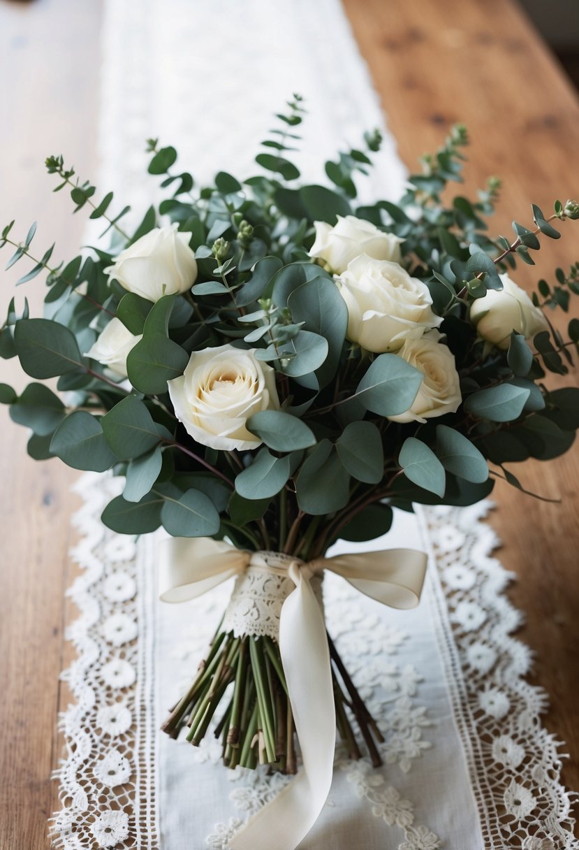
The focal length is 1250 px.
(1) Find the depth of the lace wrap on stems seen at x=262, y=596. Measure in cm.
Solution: about 93.4 centimeters
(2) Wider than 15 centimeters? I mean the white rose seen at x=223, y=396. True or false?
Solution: false
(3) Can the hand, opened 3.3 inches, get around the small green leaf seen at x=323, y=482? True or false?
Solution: true
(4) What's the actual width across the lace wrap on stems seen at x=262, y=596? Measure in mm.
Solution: about 68 millimeters
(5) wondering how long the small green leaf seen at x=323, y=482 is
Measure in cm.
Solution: about 4.9 centimeters
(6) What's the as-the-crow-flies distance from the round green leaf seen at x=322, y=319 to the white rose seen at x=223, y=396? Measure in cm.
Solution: about 8.4 centimeters
